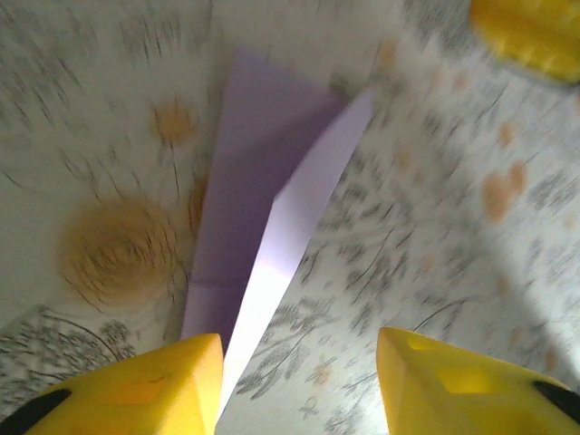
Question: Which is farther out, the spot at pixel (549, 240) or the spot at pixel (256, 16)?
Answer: spot at pixel (549, 240)

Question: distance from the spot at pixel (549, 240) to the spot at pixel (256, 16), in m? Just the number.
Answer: 0.316

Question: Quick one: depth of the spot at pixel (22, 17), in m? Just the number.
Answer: 0.116

